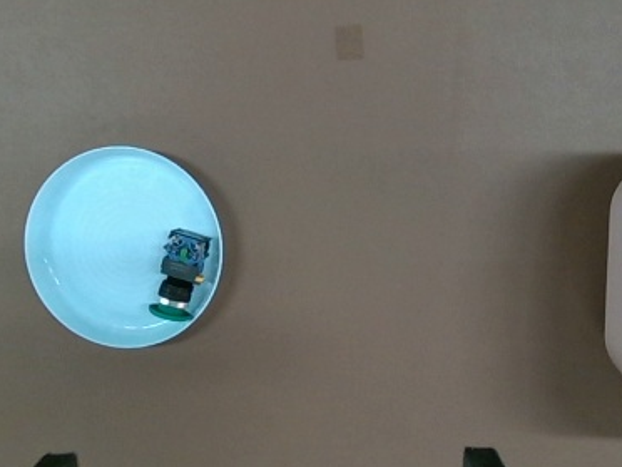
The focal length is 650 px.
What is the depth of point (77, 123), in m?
0.594
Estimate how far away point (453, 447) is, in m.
0.597
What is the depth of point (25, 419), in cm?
62.9
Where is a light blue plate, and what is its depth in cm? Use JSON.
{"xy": [104, 213], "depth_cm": 59.9}
